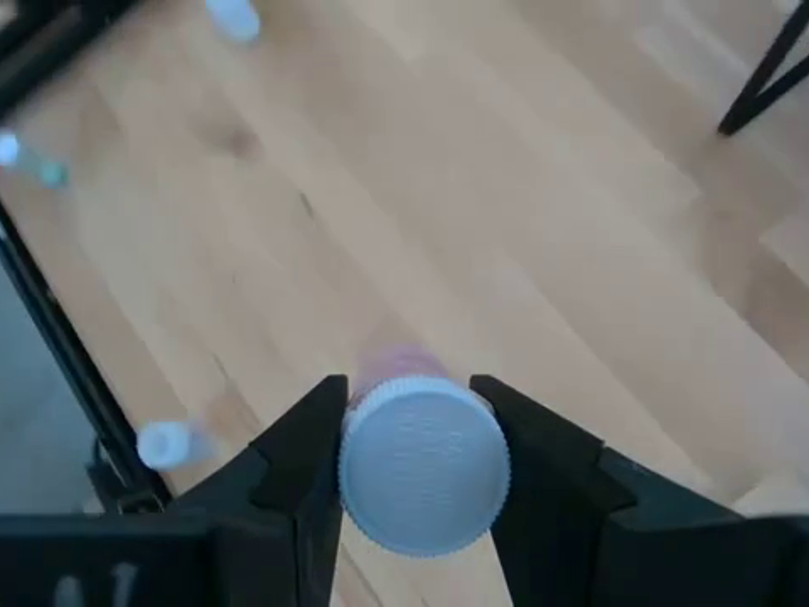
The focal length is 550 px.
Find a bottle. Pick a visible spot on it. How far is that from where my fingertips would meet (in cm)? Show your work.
Where the fingertips would meet: pixel (418, 391), depth ~ 10.9 cm
Bottle: pixel (422, 467), depth ~ 7.7 cm
Ahead = object depth - fingertip depth = 7.7 - 10.9 = -3.2 cm
Right of the fingertips ~ -0.3 cm
Down from the fingertips ~ 0.5 cm
Straight-line distance = sqrt(ahead**2 + right**2 + down**2) = sqrt((-3.2)**2 + (-0.3)**2 + 0.5**2) = 3.3 cm
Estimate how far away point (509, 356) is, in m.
0.408
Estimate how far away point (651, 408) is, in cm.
38.0
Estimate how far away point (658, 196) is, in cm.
40.4
